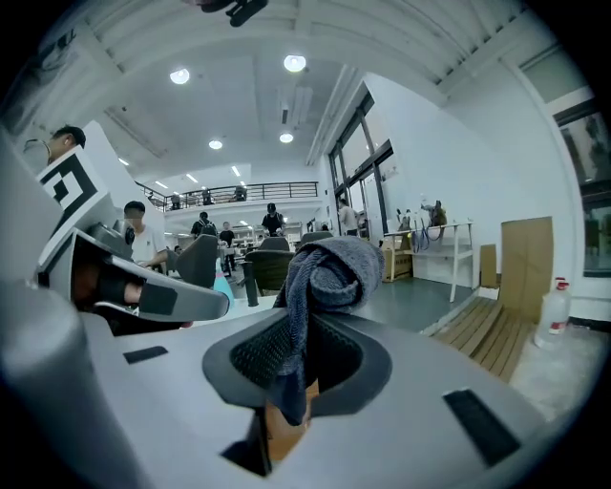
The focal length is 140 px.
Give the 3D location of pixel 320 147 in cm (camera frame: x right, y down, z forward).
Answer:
(71.9, -393.9, 557.2)

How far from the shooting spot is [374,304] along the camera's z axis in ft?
4.566

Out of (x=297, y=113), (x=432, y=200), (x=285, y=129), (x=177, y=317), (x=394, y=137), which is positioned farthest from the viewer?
(x=285, y=129)

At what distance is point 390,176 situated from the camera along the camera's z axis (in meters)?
2.911

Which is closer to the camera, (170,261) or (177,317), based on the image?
(177,317)

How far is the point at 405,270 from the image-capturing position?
2.053 meters

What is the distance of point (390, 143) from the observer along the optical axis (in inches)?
99.14

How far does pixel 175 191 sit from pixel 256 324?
26.758 ft

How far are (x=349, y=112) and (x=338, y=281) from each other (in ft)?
17.863

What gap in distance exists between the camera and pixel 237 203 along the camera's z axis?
549.7cm

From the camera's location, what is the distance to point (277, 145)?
220.94 inches

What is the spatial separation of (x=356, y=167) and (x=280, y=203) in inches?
127.00

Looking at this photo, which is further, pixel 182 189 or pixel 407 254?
pixel 182 189

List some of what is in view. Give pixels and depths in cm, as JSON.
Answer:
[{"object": "cloth", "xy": [325, 272], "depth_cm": 9.4}]

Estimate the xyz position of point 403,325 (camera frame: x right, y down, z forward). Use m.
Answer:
(0.777, 0.668, 0.899)

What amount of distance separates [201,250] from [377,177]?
3.922 metres

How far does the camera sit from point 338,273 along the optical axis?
0.093 m

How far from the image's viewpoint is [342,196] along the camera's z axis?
5.382 m
